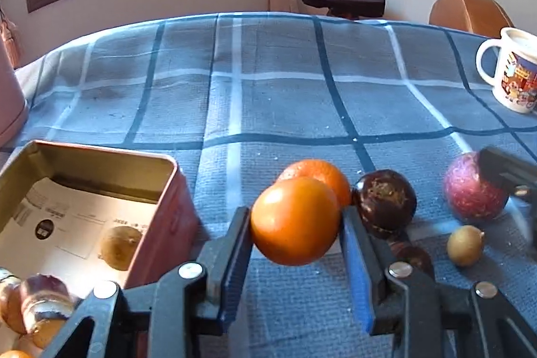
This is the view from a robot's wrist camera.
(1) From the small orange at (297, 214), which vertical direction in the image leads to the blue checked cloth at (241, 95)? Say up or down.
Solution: up
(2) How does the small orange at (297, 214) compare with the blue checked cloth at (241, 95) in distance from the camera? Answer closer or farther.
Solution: closer
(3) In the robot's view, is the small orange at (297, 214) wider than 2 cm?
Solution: yep
